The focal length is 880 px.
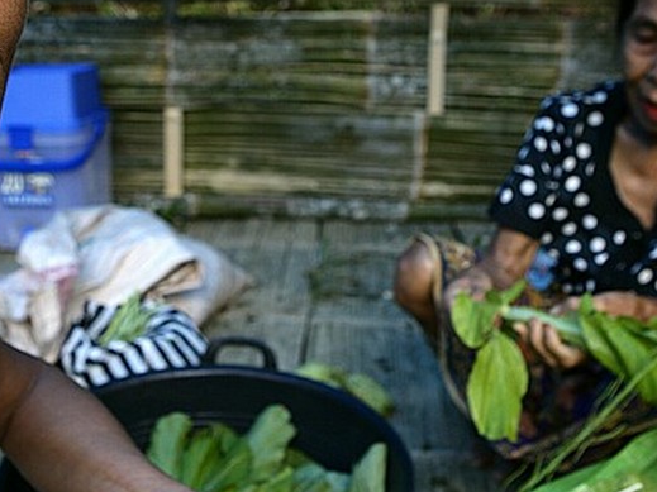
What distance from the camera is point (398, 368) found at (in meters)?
3.05

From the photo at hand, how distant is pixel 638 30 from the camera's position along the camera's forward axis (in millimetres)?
2260

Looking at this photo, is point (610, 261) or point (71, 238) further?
point (71, 238)

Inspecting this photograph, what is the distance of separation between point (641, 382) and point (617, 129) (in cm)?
99

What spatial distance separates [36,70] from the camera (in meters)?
3.85

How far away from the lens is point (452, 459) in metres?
2.54

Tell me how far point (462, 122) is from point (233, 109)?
1.12 meters

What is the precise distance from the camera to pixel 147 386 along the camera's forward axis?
2.00 meters

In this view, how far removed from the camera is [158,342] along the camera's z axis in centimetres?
264

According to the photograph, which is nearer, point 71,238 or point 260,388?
point 260,388

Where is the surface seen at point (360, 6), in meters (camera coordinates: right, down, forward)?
(0.15, -1.14, 4.20)

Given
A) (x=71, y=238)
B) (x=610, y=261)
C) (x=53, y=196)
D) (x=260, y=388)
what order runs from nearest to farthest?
(x=260, y=388) → (x=610, y=261) → (x=71, y=238) → (x=53, y=196)

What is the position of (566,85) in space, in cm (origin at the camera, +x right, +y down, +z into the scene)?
(111, -76, 425)

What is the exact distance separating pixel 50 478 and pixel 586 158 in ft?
5.55

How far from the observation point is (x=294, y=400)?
2069 millimetres

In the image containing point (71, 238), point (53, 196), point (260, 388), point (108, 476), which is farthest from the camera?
point (53, 196)

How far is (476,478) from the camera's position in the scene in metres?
2.46

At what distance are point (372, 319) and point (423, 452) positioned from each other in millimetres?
905

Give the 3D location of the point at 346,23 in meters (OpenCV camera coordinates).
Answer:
(0.08, -1.07, 4.20)

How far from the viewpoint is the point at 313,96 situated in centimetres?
434

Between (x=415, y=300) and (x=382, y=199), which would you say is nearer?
(x=415, y=300)

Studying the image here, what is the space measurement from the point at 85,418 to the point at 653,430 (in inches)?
42.8

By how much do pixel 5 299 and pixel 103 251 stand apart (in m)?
0.43
